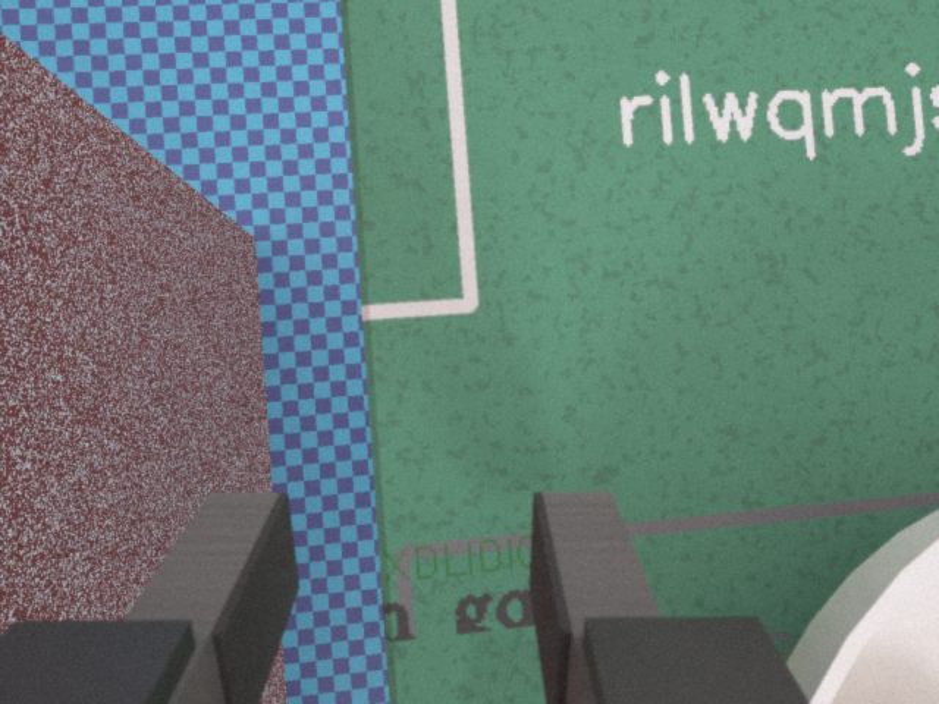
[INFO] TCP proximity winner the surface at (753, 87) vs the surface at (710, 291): the surface at (710, 291)
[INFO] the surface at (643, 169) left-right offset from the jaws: 5 cm right
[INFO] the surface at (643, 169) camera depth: 15 cm
